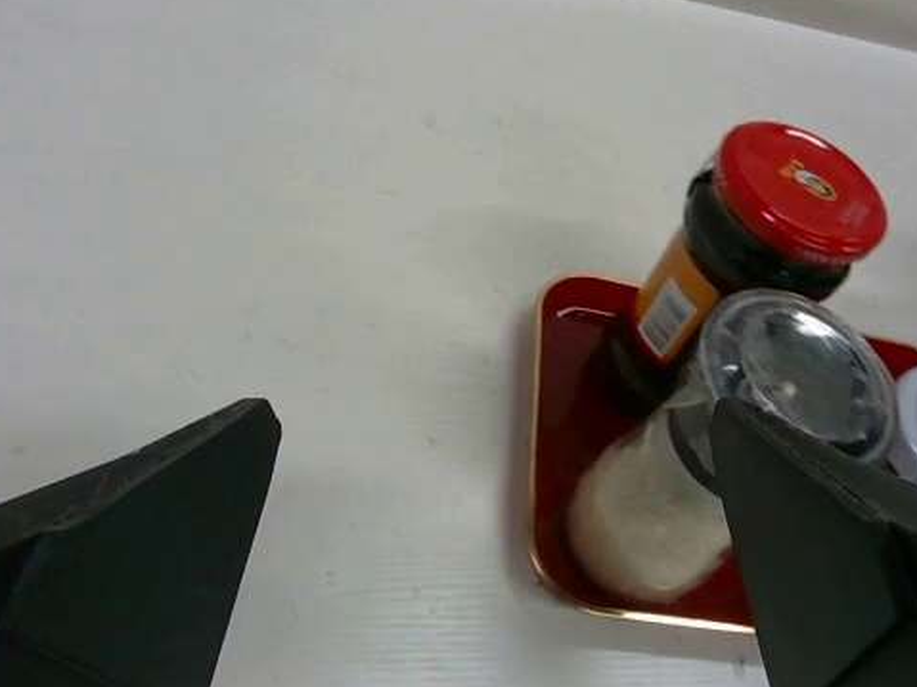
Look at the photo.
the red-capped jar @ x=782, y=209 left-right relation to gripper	Right
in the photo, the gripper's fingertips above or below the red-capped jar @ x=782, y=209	Below
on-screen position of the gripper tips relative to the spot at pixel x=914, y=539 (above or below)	Above
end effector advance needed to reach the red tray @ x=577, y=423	10.2 cm
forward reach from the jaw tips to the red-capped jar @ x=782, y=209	10.9 cm
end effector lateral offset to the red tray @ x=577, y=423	3.3 cm right
